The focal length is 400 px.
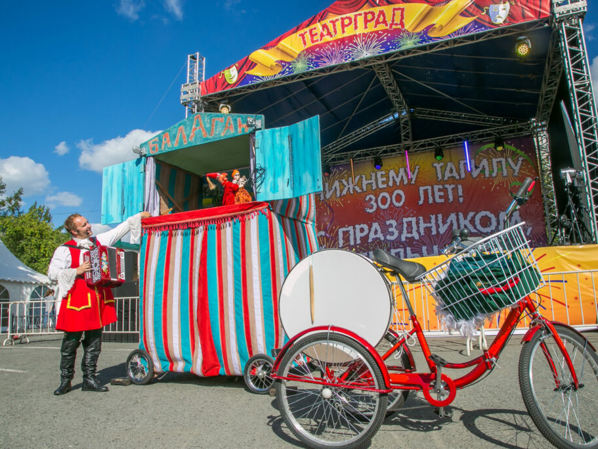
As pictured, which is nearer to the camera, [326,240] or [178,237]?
[178,237]

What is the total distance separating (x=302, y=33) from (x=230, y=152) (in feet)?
18.8

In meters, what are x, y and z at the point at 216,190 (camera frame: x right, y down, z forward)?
(-1.35, -0.56, 6.56)

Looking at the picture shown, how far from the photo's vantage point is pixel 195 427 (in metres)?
2.69

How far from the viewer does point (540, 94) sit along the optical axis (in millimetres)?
10429

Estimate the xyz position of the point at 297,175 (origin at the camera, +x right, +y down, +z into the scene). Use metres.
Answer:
(-0.02, -0.56, 4.59)

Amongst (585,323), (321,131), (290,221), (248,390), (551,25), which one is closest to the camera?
(248,390)

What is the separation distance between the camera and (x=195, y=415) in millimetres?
2980

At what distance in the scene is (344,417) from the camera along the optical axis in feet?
7.81

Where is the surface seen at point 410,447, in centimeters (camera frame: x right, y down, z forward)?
(62, 124, 223)

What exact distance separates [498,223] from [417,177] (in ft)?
9.30

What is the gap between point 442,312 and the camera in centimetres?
228

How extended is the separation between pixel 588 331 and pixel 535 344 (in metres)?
5.22

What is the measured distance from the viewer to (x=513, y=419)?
2.56 metres

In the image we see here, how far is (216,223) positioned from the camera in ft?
13.4

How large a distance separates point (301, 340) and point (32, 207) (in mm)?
41654

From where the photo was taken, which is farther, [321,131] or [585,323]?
[321,131]

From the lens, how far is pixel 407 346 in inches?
103

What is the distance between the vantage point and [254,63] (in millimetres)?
10280

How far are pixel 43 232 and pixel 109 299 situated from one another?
94.5 ft

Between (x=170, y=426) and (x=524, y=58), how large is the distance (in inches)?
404

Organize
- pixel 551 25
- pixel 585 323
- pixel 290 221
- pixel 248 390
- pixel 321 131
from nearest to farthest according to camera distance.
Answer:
pixel 248 390
pixel 290 221
pixel 585 323
pixel 551 25
pixel 321 131

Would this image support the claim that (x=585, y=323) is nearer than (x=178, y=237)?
No
